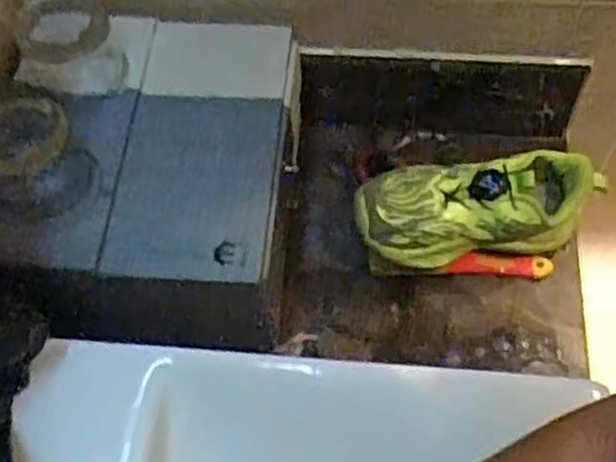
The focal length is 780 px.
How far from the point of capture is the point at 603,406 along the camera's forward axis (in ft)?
1.228

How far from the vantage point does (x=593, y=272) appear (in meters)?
1.420

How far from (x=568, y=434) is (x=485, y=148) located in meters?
0.445

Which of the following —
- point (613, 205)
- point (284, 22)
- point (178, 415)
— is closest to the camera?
point (178, 415)

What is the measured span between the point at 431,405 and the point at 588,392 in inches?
4.21

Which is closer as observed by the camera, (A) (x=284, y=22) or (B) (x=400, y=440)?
(B) (x=400, y=440)

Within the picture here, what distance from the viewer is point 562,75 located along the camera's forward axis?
0.698 meters

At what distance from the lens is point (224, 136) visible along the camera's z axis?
0.617 meters

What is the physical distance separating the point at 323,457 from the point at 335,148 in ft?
1.074

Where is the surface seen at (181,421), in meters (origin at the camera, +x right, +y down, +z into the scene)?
(-0.086, 0.130, 0.534)

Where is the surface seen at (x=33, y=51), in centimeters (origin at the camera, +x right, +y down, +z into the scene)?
(-21.8, -14.3, 62.6)

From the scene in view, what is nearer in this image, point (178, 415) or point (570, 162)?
point (178, 415)

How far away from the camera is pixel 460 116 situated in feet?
2.455

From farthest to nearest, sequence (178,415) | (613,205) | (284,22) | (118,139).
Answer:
(613,205), (284,22), (118,139), (178,415)

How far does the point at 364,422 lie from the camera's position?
53.9 centimetres

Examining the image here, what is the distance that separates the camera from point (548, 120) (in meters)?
0.754

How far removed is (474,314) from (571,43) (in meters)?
0.261

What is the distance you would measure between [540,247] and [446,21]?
21.4cm

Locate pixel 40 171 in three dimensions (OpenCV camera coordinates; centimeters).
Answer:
(-19.4, -4.3, 57.2)

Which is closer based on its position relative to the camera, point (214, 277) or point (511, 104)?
point (214, 277)

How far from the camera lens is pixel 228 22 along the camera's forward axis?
694mm

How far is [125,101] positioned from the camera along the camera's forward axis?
0.631 metres

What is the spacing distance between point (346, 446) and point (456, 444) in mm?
76
